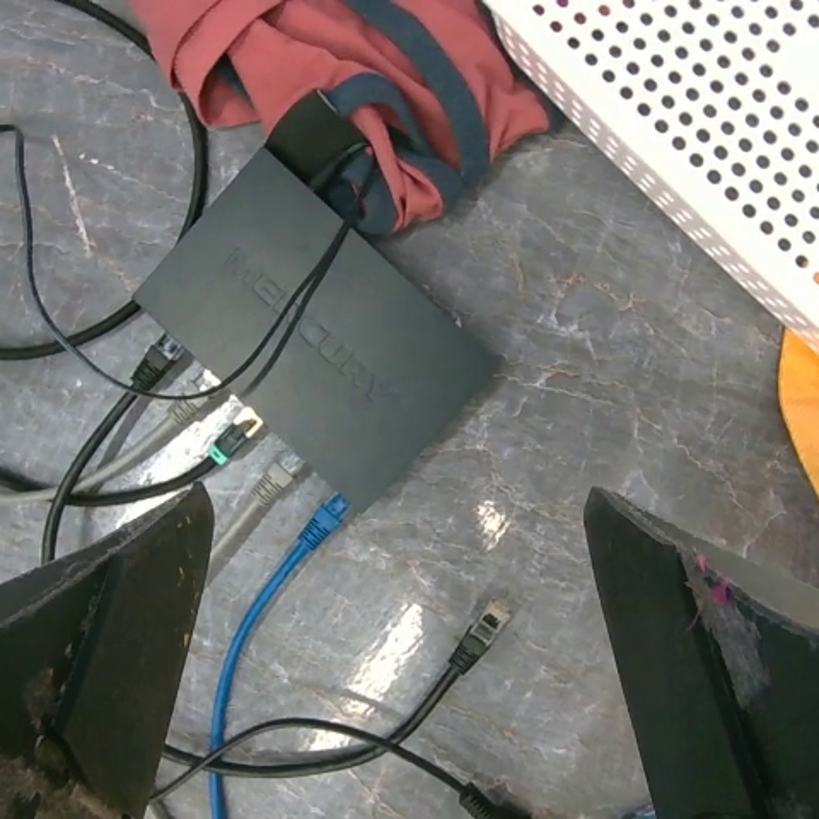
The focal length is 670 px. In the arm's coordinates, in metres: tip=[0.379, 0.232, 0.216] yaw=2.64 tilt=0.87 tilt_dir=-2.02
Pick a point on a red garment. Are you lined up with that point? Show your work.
Red garment: pixel (290, 50)
Spot straight below the gripper: (424, 454)
Gap right in the image ~ -0.061 m
Gap up in the image ~ 0.194 m
Image right, in the arm's axes = (cos(yaw), sin(yaw)) = (cos(2.64), sin(2.64)) = (-0.877, 0.481)
Image up, in the arm's axes = (-sin(yaw), cos(yaw)) = (-0.481, -0.877)
Move = gap right * image right + gap up * image up = -0.061 * (-0.877, 0.481) + 0.194 * (-0.481, -0.877) = (-0.040, -0.199) m
New position = tip + move = (0.379, 0.232) + (-0.040, -0.199) = (0.339, 0.033) m
Distance to move = sqrt((-0.040)**2 + (-0.199)**2) = 0.203 m
Lined up (within 0.02 m)? 0.203 >= 0.02, so no
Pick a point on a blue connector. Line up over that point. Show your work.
Blue connector: pixel (331, 512)
Spot straight below the gripper: (424, 454)
Gap right in the image ~ -0.048 m
Gap up in the image ~ -0.030 m
Image right, in the arm's axes = (cos(yaw), sin(yaw)) = (cos(2.64), sin(2.64)) = (-0.877, 0.481)
Image up, in the arm's axes = (-sin(yaw), cos(yaw)) = (-0.481, -0.877)
Move = gap right * image right + gap up * image up = -0.048 * (-0.877, 0.481) + (-0.030) * (-0.481, -0.877) = (0.057, 0.003) m
New position = tip + move = (0.379, 0.232) + (0.057, 0.003) = (0.436, 0.235) m
Distance to move = sqrt(0.057**2 + 0.003**2) = 0.057 m
Lined up to begin with (within 0.02 m)? 0.057 >= 0.02, so no
